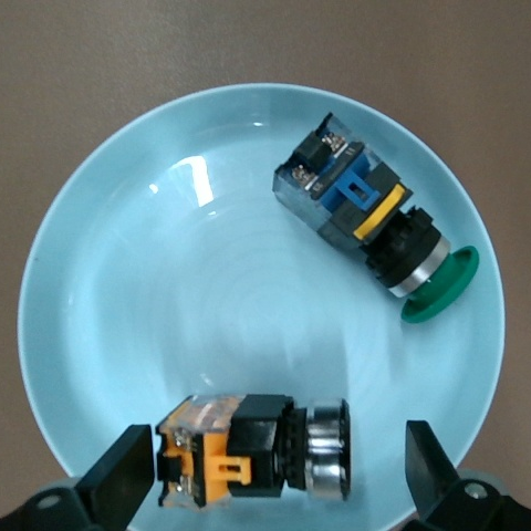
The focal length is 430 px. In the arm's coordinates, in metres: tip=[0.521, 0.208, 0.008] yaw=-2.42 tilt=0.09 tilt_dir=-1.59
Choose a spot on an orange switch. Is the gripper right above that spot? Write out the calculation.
Orange switch: at (251, 448)
Spot straight below the gripper: (281, 432)
Error right in the image ≈ -0.010 m
Error up in the image ≈ 0.002 m
Image right, in the arm's axes = (cos(yaw), sin(yaw)) = (cos(-2.42), sin(-2.42)) = (-0.751, -0.661)
Image up, in the arm's axes = (-sin(yaw), cos(yaw)) = (0.661, -0.751)
Move = error right * image right + error up * image up = -0.010 * (-0.751, -0.661) + 0.002 * (0.661, -0.751) = (0.009, 0.005) m
Goal = tip + move = (0.521, 0.208) + (0.009, 0.005) = (0.530, 0.213) m
Distance to move = sqrt(0.009^2 + 0.005^2) = 0.010 m
Lined up (within 0.02 m)? 0.010 < 0.02, so yes
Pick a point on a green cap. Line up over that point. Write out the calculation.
Green cap: at (441, 285)
Spot straight below the gripper: (281, 432)
Error right in the image ≈ 0.060 m
Error up in the image ≈ 0.056 m
Image right, in the arm's axes = (cos(yaw), sin(yaw)) = (cos(-2.42), sin(-2.42)) = (-0.751, -0.661)
Image up, in the arm's axes = (-sin(yaw), cos(yaw)) = (0.661, -0.751)
Move = error right * image right + error up * image up = 0.060 * (-0.751, -0.661) + 0.056 * (0.661, -0.751) = (-0.008, -0.082) m
Goal = tip + move = (0.521, 0.208) + (-0.008, -0.082) = (0.513, 0.126) m
Distance to move = sqrt((-0.008)^2 + (-0.082)^2) = 0.082 m
Lined up before moving (within 0.02 m)? 0.082 >= 0.02, so no
